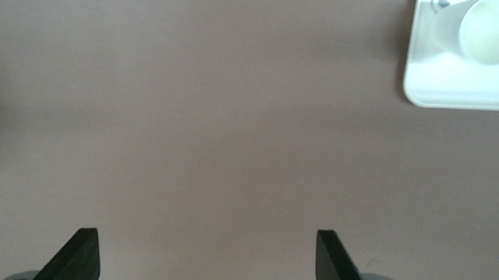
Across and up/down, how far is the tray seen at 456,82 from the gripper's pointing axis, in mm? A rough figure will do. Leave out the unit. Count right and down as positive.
[304, -70]
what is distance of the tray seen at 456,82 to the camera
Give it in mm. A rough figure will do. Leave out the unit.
477
